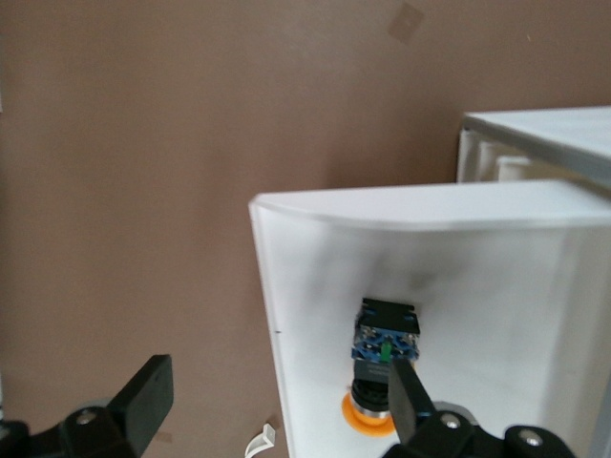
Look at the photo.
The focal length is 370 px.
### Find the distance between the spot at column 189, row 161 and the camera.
42.9 cm

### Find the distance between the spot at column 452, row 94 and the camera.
37.2 cm

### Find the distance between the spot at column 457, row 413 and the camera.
10.6 cm

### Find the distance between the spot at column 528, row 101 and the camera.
36.7 cm

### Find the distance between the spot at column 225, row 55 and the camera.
38.2 cm

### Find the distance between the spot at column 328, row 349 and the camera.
25.6 cm

